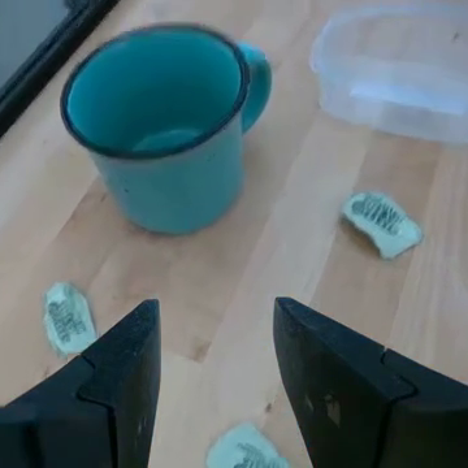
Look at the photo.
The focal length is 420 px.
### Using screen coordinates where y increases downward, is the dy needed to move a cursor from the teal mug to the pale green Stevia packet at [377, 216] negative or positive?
Positive

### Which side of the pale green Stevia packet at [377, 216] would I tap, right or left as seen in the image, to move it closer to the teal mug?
Right

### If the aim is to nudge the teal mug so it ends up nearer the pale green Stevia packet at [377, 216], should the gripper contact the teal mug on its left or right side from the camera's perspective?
Left

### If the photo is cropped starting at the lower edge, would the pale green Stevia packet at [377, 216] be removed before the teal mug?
Yes

